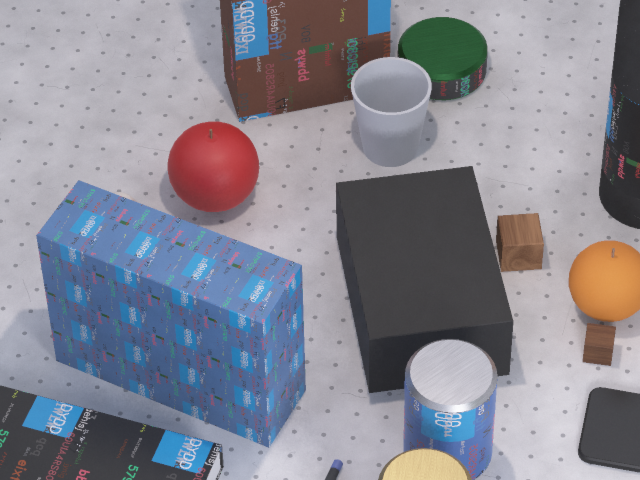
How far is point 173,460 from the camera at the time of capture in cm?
195.0

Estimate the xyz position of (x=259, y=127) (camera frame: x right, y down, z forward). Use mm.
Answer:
(-57, -105, 2237)

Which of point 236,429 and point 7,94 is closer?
point 236,429

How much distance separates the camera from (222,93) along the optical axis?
2.267 metres

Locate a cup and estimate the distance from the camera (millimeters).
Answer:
(391, 108), 2216 millimeters

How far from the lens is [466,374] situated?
1906mm

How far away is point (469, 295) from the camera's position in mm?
2004

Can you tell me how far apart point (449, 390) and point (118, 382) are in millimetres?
308

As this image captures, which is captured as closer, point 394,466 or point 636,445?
point 394,466

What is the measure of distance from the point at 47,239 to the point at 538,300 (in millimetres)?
448

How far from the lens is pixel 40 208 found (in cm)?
217.5

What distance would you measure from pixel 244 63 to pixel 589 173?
333 mm

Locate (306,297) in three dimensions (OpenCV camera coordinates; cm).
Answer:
(-1.2, 5.1, 210.2)

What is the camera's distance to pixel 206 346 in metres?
1.931

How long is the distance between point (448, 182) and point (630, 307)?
0.193 m

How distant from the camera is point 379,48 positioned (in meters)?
2.215

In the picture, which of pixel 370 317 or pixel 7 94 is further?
pixel 7 94

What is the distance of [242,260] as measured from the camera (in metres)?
1.911

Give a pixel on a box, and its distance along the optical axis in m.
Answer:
[174,312], 1.917 m
